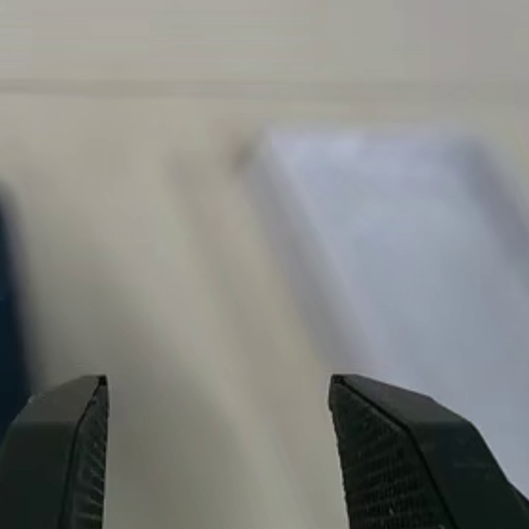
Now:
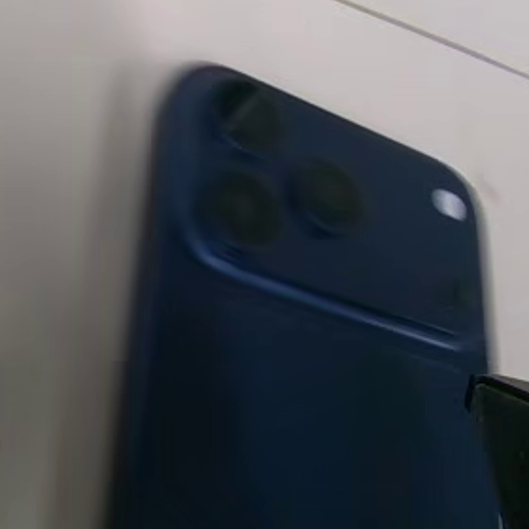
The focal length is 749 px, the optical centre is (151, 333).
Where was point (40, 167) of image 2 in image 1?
out of view
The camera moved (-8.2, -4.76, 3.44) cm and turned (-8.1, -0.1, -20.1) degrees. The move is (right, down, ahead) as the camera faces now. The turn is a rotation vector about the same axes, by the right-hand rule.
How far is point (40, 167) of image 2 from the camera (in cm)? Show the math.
Same point in image 1: out of view, so can't triangulate
Depth by eye ≈ 12.0 cm
